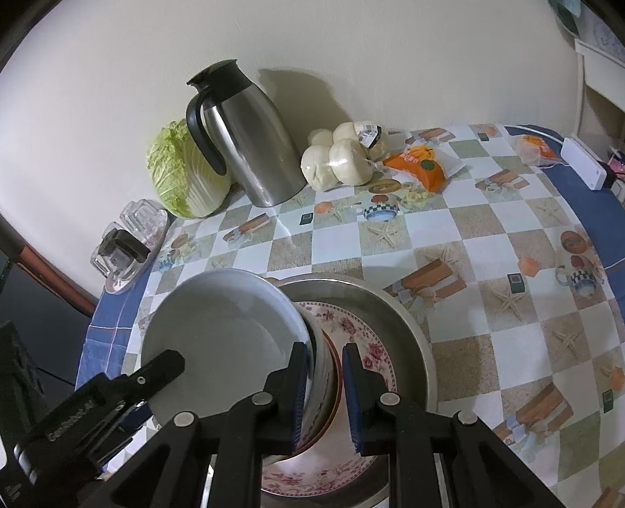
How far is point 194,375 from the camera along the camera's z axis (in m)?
0.142

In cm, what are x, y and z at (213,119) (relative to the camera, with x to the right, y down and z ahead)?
(-15.7, -22.0, 35.0)

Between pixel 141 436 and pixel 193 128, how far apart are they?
0.470 metres

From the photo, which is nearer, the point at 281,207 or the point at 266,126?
the point at 266,126

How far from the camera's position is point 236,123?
0.357 metres

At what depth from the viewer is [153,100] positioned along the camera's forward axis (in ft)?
1.354

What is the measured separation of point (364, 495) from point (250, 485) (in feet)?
0.493

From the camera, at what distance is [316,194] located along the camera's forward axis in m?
0.442

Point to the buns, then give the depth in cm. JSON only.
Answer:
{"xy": [337, 159], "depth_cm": 38.1}

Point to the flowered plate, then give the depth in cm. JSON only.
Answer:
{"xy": [369, 346], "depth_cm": 20.4}

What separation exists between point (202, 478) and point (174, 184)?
0.489m

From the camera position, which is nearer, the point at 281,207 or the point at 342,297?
the point at 342,297

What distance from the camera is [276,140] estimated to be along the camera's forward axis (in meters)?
0.400

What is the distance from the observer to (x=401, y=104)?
0.433 metres

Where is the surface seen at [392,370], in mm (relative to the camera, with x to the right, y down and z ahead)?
(62, 88, 174)

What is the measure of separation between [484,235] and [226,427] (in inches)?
13.36

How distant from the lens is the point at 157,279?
0.469 metres

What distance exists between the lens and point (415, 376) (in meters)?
0.168

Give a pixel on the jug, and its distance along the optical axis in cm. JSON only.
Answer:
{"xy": [257, 147], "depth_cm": 39.2}

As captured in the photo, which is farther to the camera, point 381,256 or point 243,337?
point 381,256

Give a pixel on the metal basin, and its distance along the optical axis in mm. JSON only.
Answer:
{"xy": [411, 322], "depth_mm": 194}
